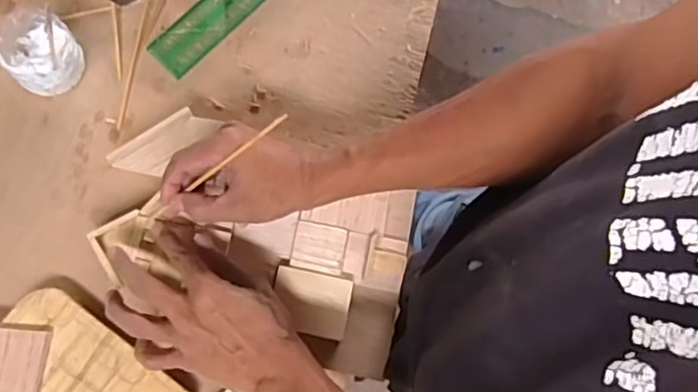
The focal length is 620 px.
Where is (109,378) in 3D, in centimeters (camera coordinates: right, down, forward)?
(-20.0, 15.1, 50.7)

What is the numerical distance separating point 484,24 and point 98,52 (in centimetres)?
111.4

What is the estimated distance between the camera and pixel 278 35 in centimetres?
61.0

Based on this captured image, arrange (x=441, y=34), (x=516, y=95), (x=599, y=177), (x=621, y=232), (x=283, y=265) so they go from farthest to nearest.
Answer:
(x=441, y=34) > (x=283, y=265) > (x=516, y=95) > (x=599, y=177) > (x=621, y=232)

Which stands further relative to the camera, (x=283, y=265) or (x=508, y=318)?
(x=283, y=265)

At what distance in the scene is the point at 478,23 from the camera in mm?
1498

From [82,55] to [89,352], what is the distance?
27.6cm

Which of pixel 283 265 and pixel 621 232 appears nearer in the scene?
pixel 621 232

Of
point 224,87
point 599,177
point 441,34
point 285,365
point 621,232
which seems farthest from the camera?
point 441,34

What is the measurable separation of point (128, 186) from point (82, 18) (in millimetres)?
178

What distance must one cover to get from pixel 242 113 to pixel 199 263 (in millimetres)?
171

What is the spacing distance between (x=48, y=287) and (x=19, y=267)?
32 millimetres

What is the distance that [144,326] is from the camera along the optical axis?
0.47 metres

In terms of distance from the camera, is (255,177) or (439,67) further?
(439,67)

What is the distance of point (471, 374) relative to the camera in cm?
37.1

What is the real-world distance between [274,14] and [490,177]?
29.7cm

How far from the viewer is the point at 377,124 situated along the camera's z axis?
23.91 inches

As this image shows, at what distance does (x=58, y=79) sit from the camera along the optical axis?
555 millimetres

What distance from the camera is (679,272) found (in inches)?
10.02

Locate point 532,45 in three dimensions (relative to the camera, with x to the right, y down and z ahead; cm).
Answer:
(44.1, -36.7, 152.4)

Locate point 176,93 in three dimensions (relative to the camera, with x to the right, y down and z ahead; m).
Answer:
(-0.168, -0.100, 0.584)

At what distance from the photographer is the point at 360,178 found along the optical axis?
475 millimetres

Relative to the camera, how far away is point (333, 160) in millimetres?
485
